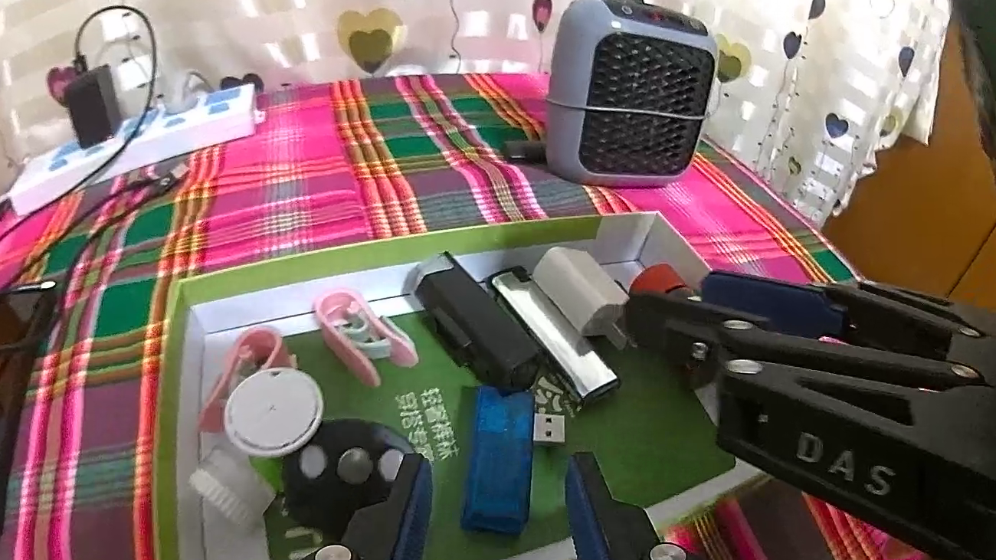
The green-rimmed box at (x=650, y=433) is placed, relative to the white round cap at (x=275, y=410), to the right in this shot.
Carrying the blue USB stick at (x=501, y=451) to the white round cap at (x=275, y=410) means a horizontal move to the left in the frame.
